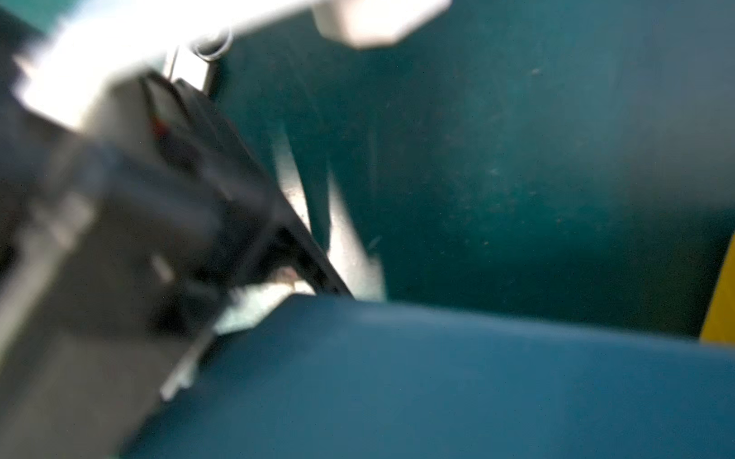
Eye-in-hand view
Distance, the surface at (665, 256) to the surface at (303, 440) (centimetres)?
16.1 centimetres
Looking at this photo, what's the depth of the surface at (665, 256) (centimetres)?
13.0 centimetres
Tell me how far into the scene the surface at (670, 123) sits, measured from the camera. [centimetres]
11.7 centimetres
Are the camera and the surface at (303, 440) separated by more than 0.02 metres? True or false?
True
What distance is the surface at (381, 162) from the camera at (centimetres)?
13.5 centimetres
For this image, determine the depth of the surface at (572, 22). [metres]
0.112 metres
